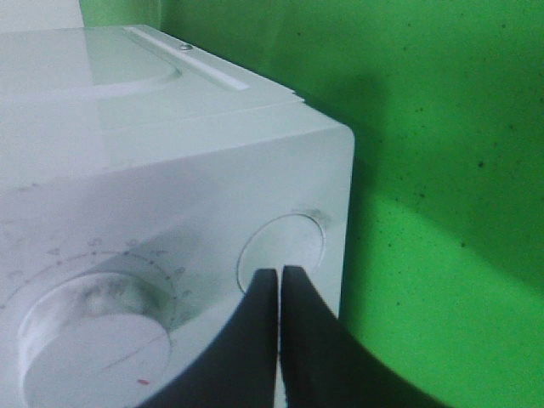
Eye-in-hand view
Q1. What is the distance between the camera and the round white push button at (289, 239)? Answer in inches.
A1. 5.7 inches

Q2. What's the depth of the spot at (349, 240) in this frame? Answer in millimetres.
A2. 186 millimetres

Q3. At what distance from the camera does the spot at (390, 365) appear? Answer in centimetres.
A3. 18.1 centimetres

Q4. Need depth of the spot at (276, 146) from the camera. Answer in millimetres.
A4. 129 millimetres

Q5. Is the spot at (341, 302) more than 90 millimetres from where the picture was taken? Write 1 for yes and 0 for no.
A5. 1

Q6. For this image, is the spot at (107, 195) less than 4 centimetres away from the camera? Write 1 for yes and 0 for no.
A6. 0

